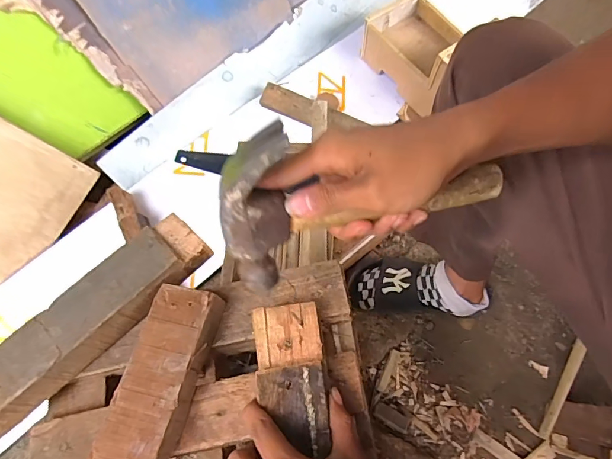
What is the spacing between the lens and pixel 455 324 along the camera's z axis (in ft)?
2.526

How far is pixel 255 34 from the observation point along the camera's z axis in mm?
972

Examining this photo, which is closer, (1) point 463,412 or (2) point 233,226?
(2) point 233,226

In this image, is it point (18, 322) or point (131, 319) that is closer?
point (131, 319)

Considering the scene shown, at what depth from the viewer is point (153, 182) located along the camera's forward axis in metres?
0.884

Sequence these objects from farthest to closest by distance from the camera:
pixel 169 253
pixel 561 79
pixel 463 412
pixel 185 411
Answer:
pixel 463 412 → pixel 169 253 → pixel 185 411 → pixel 561 79

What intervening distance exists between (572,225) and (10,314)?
897mm

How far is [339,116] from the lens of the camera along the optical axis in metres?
0.914

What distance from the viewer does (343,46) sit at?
991 millimetres

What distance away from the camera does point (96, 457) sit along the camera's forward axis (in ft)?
1.153

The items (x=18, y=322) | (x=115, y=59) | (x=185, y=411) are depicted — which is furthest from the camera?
(x=115, y=59)

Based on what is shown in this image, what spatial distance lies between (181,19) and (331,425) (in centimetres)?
86.8

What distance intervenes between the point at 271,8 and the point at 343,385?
871 millimetres

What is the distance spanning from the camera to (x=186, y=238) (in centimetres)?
43.7

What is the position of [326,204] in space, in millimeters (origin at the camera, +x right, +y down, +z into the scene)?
(16, -16, 286)

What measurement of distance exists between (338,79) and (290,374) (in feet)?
2.594

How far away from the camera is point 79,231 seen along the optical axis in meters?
0.850

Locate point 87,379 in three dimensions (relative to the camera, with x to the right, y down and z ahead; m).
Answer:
(-0.213, 0.151, 0.434)

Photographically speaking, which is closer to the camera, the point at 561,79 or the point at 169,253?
the point at 561,79

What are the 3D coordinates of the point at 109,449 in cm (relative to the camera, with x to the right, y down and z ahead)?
(-15.9, 18.3, 35.3)

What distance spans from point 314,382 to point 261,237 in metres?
0.134

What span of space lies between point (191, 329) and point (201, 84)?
672 mm

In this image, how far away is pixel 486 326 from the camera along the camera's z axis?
75.7 cm
